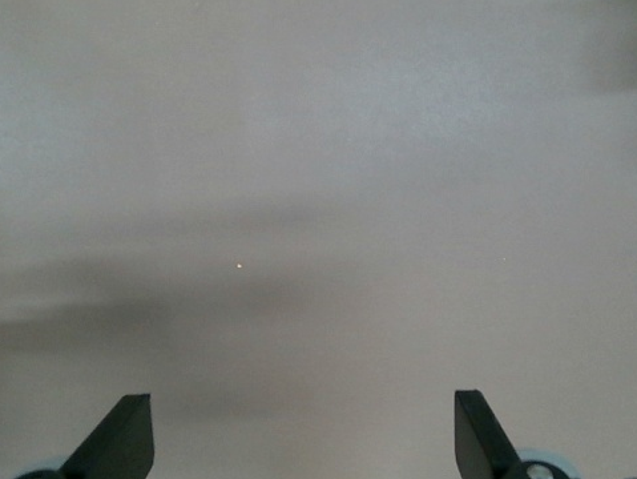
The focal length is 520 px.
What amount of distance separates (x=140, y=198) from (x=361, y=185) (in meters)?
0.26

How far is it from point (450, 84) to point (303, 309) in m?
0.31

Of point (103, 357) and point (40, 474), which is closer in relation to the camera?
point (40, 474)

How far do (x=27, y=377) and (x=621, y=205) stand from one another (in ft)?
2.45

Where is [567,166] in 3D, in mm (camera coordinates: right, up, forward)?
(284, 83, 571)

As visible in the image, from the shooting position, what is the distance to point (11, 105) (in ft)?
1.95

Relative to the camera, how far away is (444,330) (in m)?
0.62

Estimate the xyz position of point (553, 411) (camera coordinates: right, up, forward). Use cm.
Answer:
(28.9, -21.1, 62.8)

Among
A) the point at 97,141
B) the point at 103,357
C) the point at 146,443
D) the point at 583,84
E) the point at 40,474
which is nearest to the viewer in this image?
the point at 40,474

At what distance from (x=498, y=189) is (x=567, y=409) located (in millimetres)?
287

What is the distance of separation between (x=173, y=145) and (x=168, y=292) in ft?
0.57

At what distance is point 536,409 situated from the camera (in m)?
0.63

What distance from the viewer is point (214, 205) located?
60.4 cm

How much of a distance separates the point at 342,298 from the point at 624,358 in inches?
13.71

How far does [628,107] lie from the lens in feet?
1.82

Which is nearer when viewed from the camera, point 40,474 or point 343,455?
point 40,474

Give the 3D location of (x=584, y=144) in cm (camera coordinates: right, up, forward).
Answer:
(30.2, 10.8, 56.5)

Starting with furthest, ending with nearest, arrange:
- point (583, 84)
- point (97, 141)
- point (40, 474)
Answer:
point (97, 141) > point (583, 84) > point (40, 474)

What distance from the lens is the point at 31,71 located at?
1.923ft

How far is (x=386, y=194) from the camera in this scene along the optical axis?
1.935 feet

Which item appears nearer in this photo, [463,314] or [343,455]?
[463,314]

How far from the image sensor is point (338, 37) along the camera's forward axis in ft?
1.84

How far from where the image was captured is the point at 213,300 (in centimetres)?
62.6
